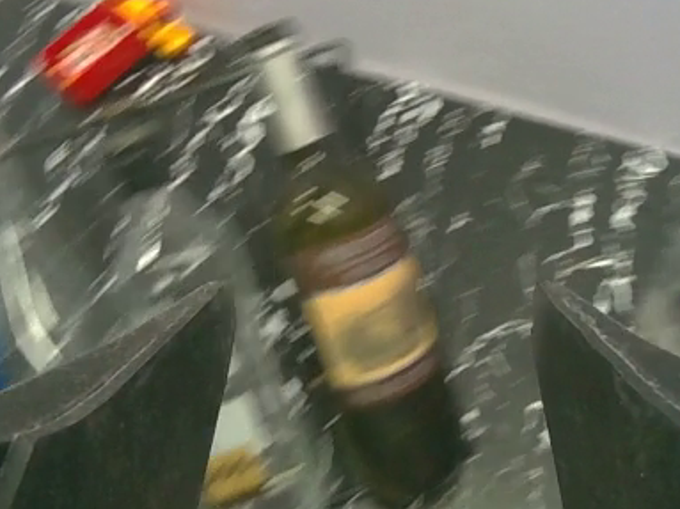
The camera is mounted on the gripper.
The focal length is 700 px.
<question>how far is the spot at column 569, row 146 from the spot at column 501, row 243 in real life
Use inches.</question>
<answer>5</answer>
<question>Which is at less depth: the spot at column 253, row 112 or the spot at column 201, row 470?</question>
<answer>spot at column 201, row 470</answer>
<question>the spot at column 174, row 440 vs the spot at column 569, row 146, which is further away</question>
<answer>spot at column 569, row 146</answer>
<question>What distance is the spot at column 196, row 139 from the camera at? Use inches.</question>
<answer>26</answer>
